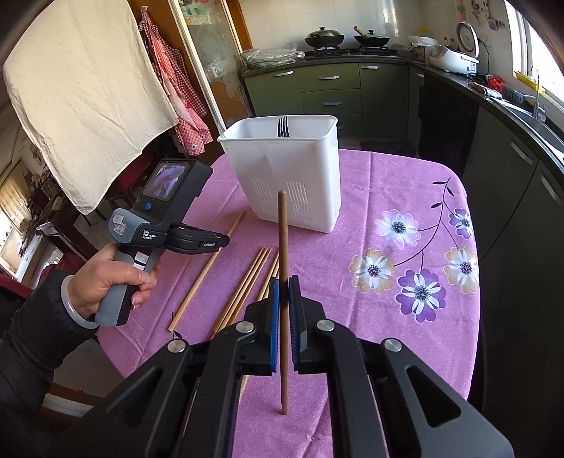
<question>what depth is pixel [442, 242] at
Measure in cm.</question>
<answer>roughly 25.4 cm</answer>
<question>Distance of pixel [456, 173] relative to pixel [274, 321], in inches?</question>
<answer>roughly 48.9 in</answer>
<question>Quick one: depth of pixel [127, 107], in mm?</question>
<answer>roughly 778 mm</answer>
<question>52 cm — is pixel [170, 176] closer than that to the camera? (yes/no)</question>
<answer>yes</answer>
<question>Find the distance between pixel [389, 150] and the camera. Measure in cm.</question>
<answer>roughly 153.9 cm</answer>
